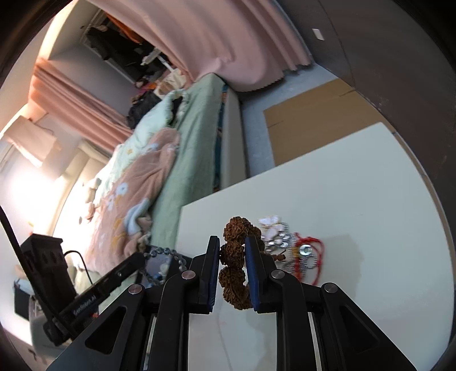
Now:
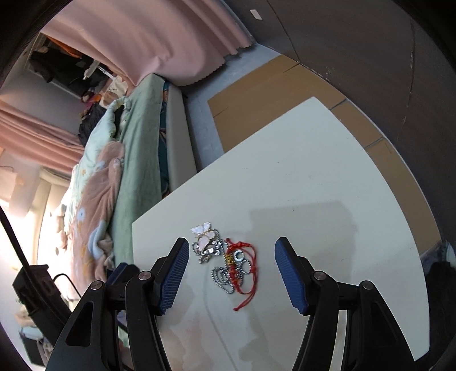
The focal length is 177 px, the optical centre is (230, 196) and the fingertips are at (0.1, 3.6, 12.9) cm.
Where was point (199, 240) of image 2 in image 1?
[266, 231]
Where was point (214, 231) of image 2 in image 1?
[283, 224]
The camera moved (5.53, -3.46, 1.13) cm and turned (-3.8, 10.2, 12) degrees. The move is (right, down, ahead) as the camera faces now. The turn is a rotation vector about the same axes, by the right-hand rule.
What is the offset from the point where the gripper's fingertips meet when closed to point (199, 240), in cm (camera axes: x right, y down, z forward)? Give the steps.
Match in image 1: (266, 231)
Lens distortion: too large to triangulate
Depth by eye ≈ 23.5 cm
Right of the camera ≈ -4.4 cm
Down from the camera ≈ 6.1 cm
Offset = (right, down, depth) - fingertips = (-4.4, 6.1, 23.5) - (0.1, 3.6, 12.9) = (-4.5, 2.5, 10.6) cm
Between the fingers? no
